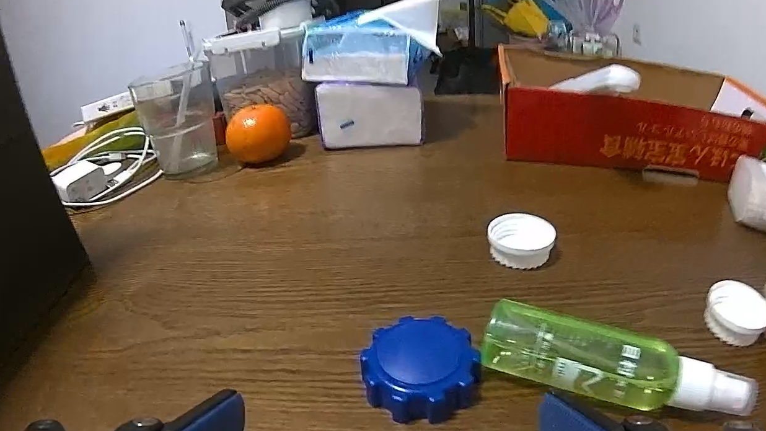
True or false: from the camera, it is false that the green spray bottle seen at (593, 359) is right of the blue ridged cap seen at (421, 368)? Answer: False.
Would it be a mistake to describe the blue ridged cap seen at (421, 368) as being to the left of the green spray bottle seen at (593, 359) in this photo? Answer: No.
